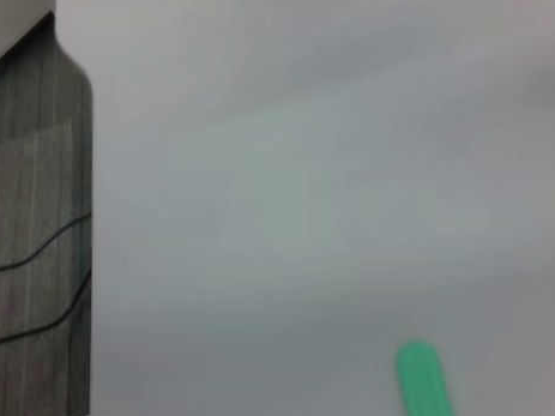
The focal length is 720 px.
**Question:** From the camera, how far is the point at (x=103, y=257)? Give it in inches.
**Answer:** 13.3 inches

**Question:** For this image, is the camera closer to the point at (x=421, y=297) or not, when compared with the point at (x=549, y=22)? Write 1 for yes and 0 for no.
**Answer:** 1

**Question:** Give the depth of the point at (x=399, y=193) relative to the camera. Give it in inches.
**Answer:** 12.0 inches

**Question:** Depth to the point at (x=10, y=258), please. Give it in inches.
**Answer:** 55.6 inches

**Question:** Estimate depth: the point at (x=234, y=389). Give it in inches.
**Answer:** 11.2 inches

